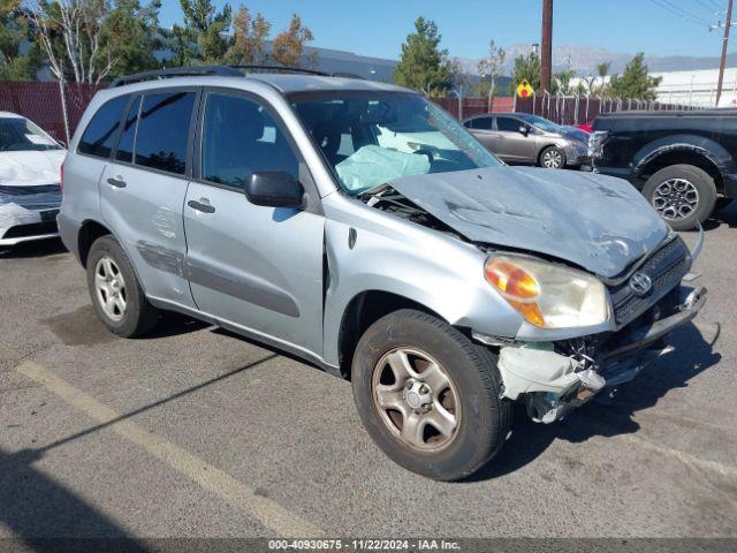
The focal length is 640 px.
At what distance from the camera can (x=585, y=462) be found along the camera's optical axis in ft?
10.4

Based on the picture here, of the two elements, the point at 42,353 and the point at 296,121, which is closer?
the point at 296,121

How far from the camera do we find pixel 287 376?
164 inches

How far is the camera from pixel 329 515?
280 cm

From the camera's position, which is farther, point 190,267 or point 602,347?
point 190,267

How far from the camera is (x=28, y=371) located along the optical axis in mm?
4352

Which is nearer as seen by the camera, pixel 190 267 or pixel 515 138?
pixel 190 267

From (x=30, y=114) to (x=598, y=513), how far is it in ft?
56.4

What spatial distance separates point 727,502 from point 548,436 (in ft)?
2.83

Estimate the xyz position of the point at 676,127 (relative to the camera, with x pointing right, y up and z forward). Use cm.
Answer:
(384, 186, 802)

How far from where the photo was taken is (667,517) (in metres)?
2.74

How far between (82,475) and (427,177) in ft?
7.37

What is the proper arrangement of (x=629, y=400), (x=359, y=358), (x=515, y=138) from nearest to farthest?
(x=359, y=358)
(x=629, y=400)
(x=515, y=138)

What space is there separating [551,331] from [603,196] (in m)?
1.29

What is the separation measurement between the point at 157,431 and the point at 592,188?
9.11 feet

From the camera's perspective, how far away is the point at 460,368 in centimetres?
272

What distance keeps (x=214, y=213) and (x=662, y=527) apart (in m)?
2.73

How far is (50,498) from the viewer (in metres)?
2.96

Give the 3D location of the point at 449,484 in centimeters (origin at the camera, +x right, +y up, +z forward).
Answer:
(38, -97, 300)

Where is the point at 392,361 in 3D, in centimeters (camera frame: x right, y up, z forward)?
(11, -40, 301)

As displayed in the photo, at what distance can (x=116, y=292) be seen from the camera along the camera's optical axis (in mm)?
4758

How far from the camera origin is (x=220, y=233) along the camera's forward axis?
367 centimetres

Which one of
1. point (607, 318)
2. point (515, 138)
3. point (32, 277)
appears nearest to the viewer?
point (607, 318)
